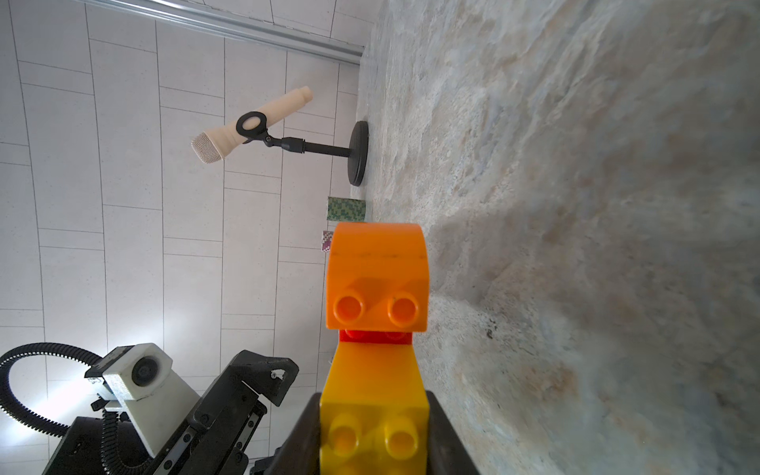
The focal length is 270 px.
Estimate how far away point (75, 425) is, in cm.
23.6
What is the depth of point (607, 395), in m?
0.10
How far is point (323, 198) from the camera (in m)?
0.72
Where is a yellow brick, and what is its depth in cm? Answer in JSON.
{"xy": [373, 404], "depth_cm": 8.0}
